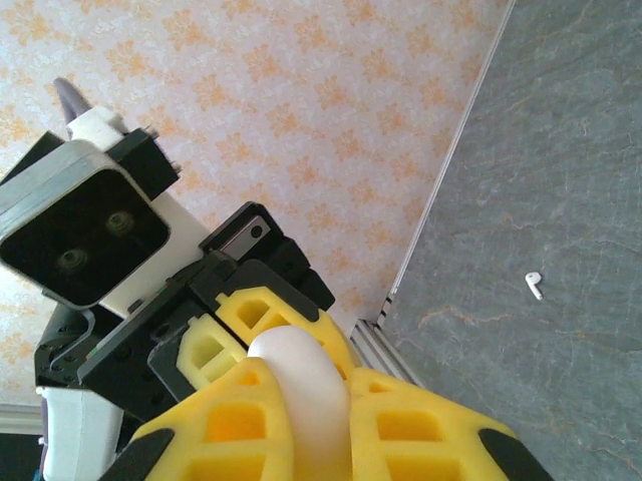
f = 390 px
excess range of the spot at pixel (337, 345) relative to the case at pixel (296, 386) ... 1.8 inches.
distance from the spot at pixel (404, 256) to the case at pixel (296, 386) ... 29.5 inches.
the spot at pixel (264, 316) distance from viewpoint ... 5.4 inches.
